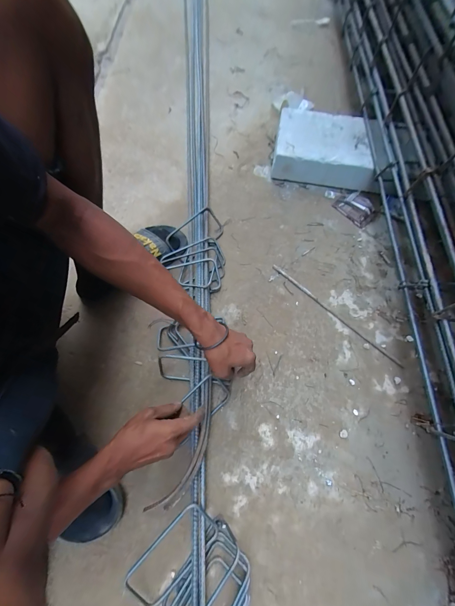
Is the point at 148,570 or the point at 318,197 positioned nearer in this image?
the point at 148,570

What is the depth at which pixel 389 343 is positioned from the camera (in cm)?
56.3

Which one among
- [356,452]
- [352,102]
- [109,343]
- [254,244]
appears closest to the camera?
[356,452]

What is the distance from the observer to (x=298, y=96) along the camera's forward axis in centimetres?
76.7

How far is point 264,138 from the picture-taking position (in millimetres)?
759

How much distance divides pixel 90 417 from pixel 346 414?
487mm

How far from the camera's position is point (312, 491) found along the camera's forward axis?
0.461 meters

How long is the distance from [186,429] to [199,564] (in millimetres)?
211

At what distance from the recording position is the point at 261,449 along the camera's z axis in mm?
483

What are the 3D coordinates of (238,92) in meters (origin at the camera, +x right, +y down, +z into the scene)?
(0.037, -0.688, 0.850)

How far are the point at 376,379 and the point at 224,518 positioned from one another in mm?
385

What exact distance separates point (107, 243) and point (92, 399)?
1.094ft

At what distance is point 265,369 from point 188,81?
3.153ft

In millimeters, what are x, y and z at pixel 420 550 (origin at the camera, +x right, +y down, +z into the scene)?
(320, 410, 431)

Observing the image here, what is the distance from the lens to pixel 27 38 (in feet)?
0.776

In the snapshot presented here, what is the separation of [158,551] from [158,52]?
1384 mm

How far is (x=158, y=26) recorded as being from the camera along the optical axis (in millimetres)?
923

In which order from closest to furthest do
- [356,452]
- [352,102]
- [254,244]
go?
1. [356,452]
2. [254,244]
3. [352,102]

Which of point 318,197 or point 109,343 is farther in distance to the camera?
point 318,197

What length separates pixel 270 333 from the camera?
22.17 inches

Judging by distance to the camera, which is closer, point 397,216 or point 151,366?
point 151,366

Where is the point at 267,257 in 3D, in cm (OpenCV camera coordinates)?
(9.9, -11.3, 63.9)

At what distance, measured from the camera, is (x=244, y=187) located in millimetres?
709
